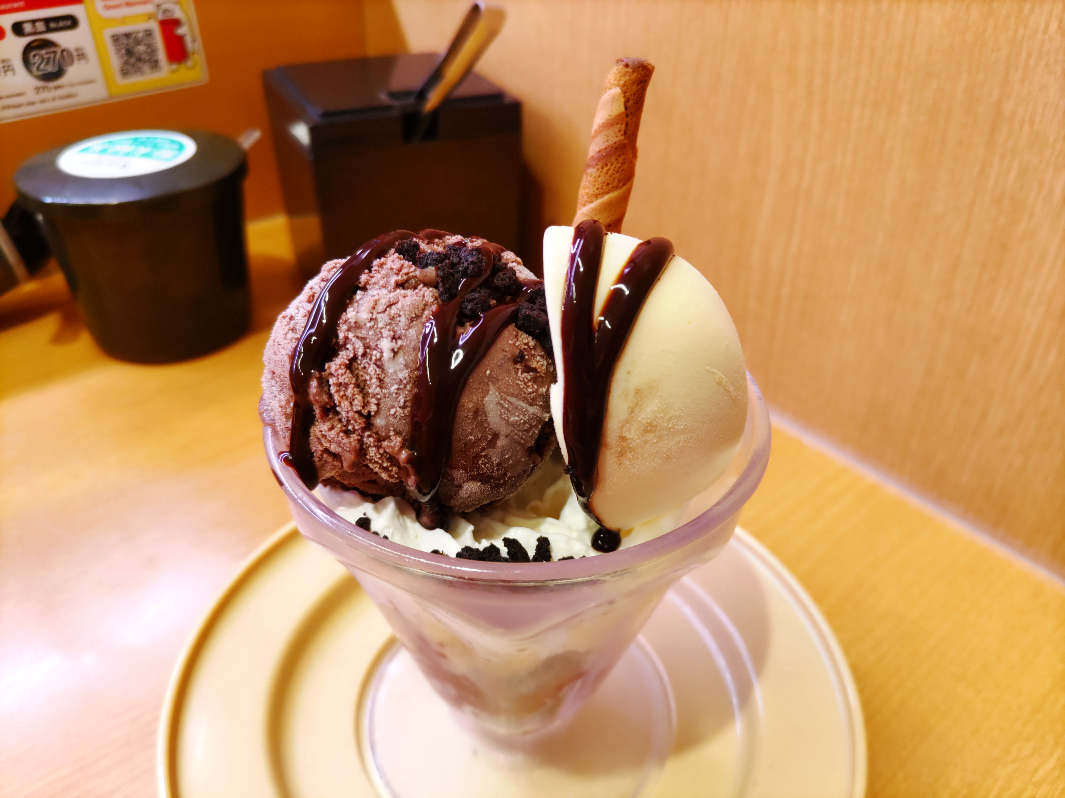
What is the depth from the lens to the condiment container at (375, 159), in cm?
35.0
